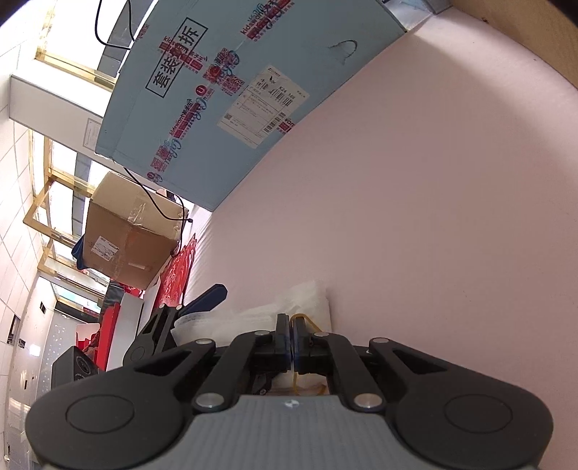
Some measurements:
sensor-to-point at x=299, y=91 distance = 12.8 in
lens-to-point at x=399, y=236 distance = 6.3 in
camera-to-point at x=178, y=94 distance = 12.7 in
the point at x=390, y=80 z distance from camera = 9.0 in
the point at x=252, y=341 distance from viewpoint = 3.6 in
